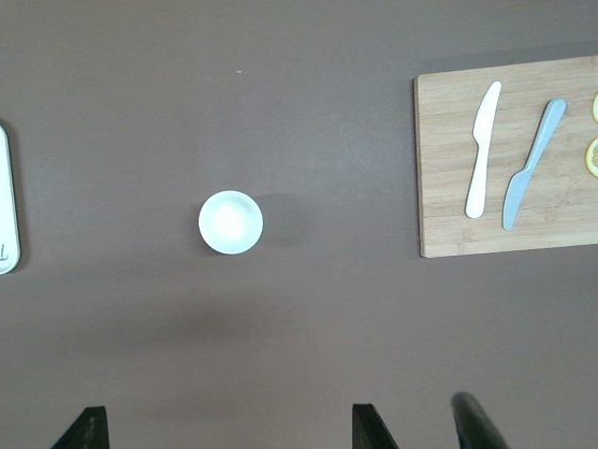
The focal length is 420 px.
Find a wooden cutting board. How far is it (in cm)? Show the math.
Position in the image: (558, 209)
Opposite edges: (505, 65), (513, 250)
Span in the image = sqrt((513 - 505)^2 + (250 - 65)^2) = 185 px
Physical span ≈ 23.9 cm
Distance = focal length * physical span / span in the image = 420 * 23.9 / 185 = 54.3 cm
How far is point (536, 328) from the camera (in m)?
0.585
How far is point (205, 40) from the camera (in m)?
0.547
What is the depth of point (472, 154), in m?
0.540
